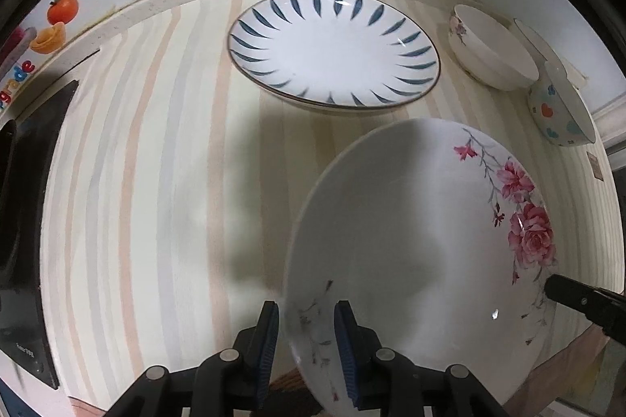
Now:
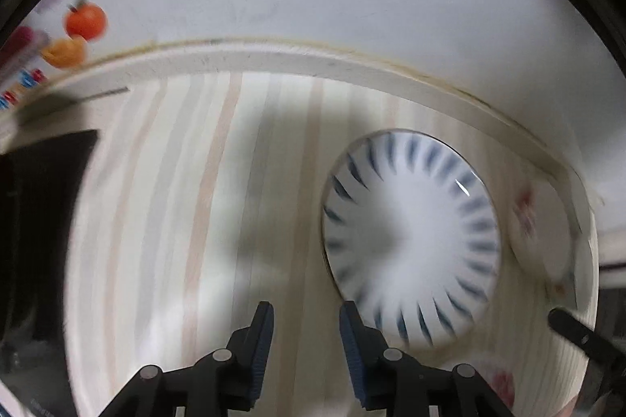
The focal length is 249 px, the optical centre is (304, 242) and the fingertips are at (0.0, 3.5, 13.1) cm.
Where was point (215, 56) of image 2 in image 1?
[157, 0]
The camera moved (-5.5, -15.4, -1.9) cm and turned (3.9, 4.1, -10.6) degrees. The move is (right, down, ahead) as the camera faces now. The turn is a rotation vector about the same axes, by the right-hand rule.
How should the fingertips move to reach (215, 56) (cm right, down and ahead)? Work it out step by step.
In image 1: (157, 0)
Lens distortion: too large to triangulate
Depth by eye ≈ 19.7 cm
Right of the camera ≈ -9.6 cm
Down from the camera ≈ -19.9 cm
From the fingertips = (right, down, depth) - fingertips = (-9.6, -19.9, 19.7) - (0.0, 3.5, 13.1) = (-9.6, -23.4, 6.6) cm
Between the fingers? no
